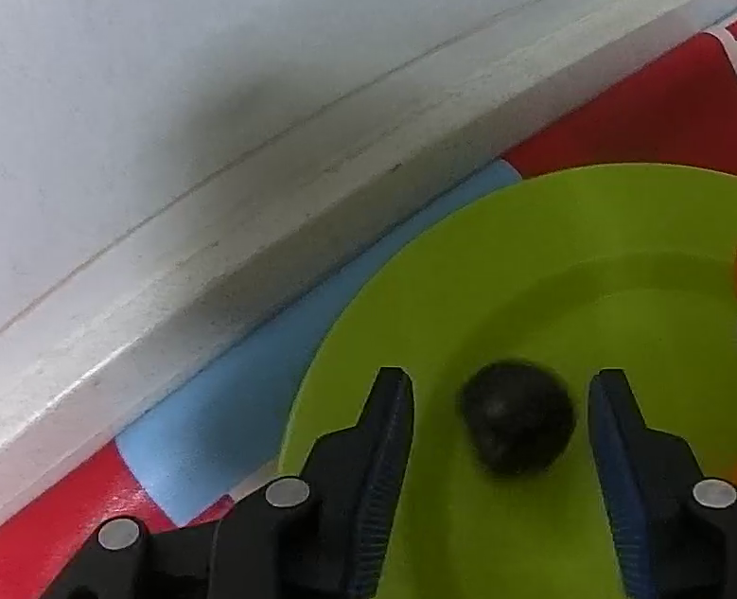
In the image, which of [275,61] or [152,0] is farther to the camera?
[275,61]

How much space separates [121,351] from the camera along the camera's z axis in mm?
149

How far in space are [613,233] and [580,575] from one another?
105 mm

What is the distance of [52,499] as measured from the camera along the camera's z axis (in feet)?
0.52

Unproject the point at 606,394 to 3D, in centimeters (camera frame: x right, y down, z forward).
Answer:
(4.3, 1.8, 9.9)

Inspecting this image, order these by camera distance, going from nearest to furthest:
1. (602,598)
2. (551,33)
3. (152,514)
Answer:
(602,598) < (152,514) < (551,33)

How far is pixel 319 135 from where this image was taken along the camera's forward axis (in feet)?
0.52

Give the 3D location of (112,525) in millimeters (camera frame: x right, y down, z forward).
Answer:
(-42, 36, 81)

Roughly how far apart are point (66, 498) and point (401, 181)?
14.5 centimetres

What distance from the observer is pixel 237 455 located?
164 millimetres

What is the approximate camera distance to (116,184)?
0.13m

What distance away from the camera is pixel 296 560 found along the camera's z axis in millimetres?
78

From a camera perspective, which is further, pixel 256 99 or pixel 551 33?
pixel 551 33

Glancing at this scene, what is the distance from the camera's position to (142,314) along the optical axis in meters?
0.15

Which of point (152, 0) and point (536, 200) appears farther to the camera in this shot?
point (536, 200)

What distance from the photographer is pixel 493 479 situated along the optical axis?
0.15 m

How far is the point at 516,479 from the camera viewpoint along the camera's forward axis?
0.15m

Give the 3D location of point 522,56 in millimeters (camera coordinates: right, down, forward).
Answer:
(49, -80, 175)

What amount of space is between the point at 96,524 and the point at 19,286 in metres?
0.07

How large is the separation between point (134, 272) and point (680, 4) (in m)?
0.23

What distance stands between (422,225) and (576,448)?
0.270ft

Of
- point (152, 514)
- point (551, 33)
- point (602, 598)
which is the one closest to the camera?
point (602, 598)

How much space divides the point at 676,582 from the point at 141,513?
5.74 inches
